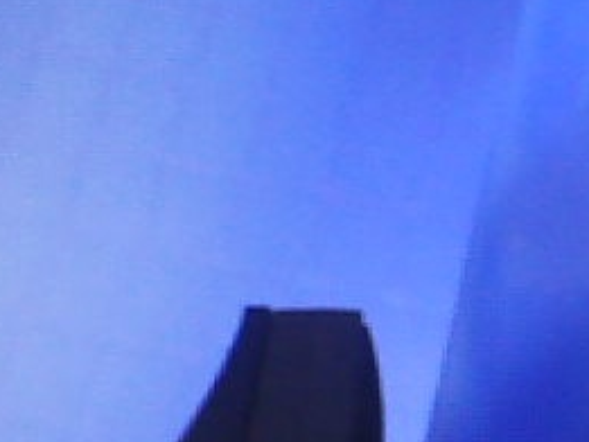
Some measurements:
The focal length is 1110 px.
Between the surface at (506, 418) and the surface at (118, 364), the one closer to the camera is the surface at (506, 418).
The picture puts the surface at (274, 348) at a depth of 4.1 inches.
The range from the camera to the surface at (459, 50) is 10.6 inches.
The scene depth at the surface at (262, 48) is 11.1 inches.
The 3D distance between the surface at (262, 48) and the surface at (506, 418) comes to 7.5 inches.
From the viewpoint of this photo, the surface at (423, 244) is 10.5 inches away.
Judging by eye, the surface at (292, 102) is 10.9 inches from the camera.
